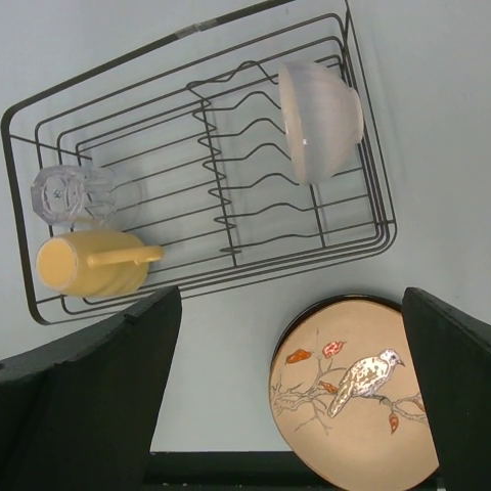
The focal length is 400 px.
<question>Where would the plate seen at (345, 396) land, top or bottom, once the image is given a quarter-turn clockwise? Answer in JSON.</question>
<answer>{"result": "bottom"}</answer>
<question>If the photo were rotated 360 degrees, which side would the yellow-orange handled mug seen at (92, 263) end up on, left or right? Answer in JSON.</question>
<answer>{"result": "left"}</answer>
